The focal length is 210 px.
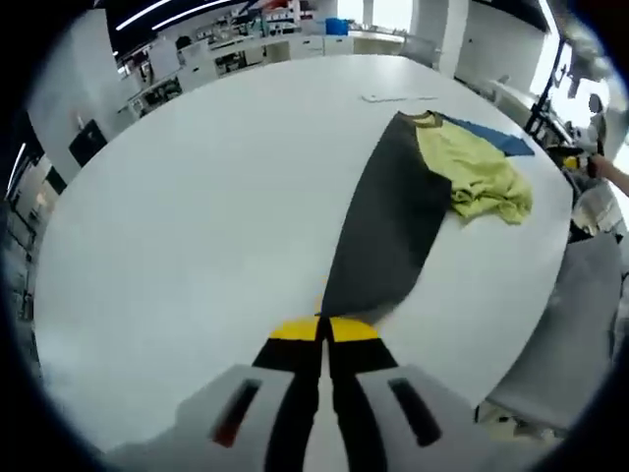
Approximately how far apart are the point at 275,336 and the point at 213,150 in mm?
386

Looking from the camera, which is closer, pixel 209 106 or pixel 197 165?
pixel 197 165

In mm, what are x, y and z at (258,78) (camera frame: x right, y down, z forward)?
(-233, -556, 574)

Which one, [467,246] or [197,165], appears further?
[197,165]

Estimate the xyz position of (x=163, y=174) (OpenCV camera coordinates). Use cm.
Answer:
(-33.6, -12.0, 32.9)

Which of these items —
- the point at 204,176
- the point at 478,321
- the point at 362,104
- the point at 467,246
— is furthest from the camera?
the point at 362,104

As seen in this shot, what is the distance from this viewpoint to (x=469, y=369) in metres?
0.151

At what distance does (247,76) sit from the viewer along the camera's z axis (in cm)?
61.1

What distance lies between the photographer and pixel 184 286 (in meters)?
0.210

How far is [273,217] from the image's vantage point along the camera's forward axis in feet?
0.852

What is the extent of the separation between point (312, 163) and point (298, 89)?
1.109ft

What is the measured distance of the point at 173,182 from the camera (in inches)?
12.30

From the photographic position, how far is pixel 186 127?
421 millimetres

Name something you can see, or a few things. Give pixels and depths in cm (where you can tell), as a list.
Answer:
- white table [197, 226]: 25.6 cm
- blue sleeve [497, 138]
- collar [425, 119]: 38.7 cm
- long black sleeve [388, 221]

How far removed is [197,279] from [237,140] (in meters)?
0.277

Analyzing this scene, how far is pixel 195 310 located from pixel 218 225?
11.7 centimetres

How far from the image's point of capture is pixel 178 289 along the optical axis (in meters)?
0.208

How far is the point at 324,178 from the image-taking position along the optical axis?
0.292 m
